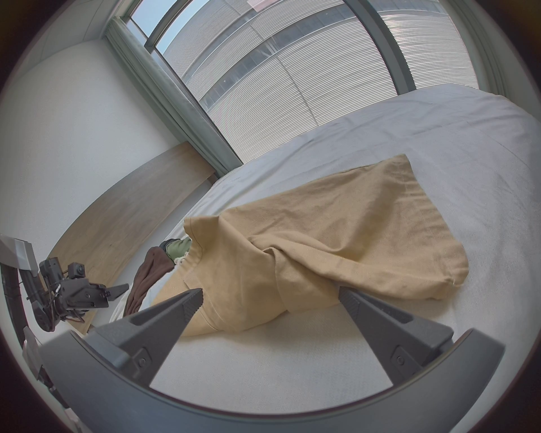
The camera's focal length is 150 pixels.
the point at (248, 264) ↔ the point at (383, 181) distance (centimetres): 18.1
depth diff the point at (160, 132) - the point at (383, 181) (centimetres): 81.3
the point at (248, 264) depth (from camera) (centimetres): 10.8
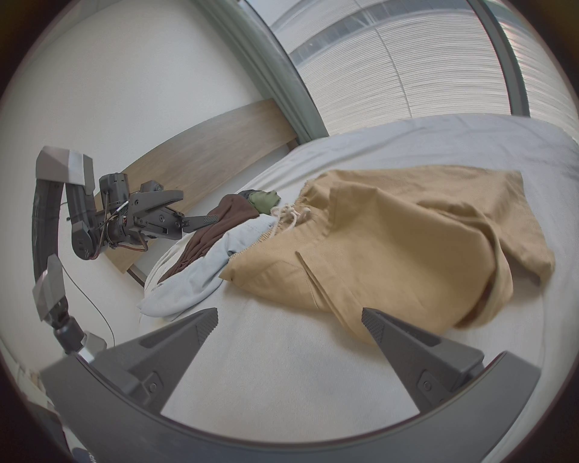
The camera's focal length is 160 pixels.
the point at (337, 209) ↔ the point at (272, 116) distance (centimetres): 122.7
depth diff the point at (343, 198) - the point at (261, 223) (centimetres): -17.3
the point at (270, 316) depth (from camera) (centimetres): 18.3
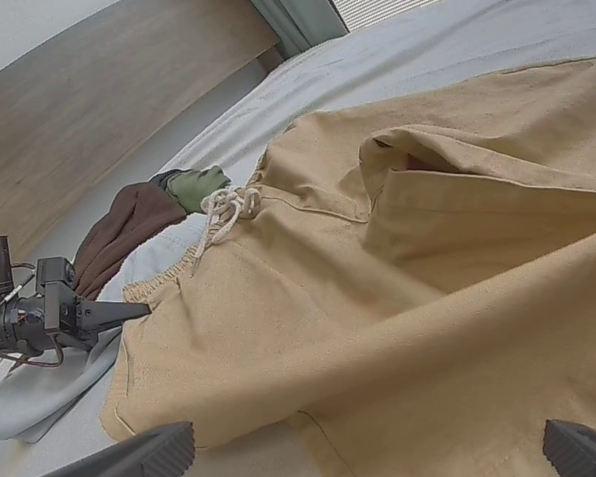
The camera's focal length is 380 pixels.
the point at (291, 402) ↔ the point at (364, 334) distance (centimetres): 4.2
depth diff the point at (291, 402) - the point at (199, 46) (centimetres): -100.9
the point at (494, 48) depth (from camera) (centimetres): 39.2
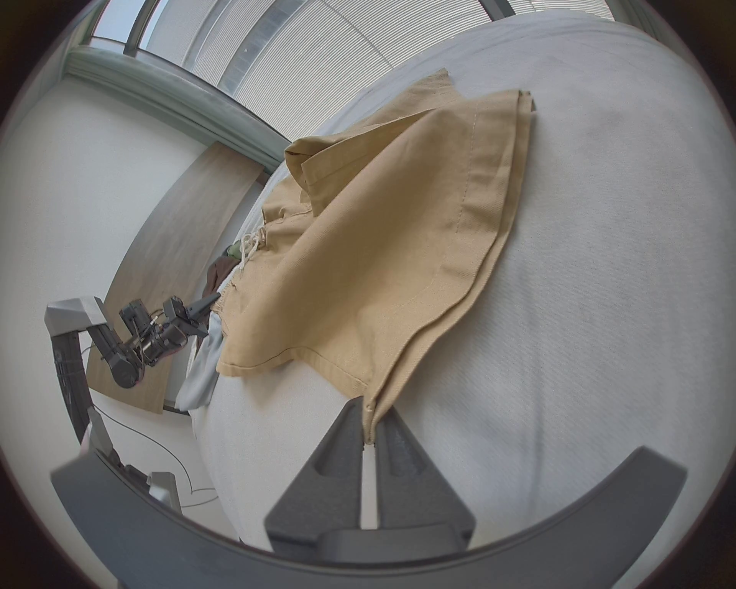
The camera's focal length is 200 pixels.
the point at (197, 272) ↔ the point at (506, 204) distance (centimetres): 111.8
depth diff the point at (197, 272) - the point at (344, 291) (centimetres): 64.2
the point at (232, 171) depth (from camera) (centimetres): 95.4
